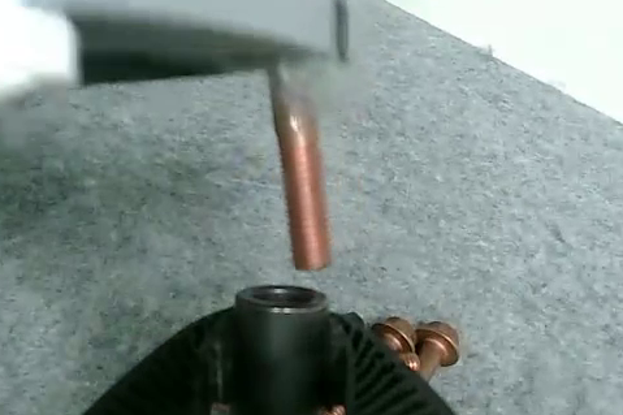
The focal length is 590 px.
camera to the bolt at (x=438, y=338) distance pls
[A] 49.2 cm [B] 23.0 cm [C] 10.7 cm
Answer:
B
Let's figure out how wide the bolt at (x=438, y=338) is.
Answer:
1.6 cm
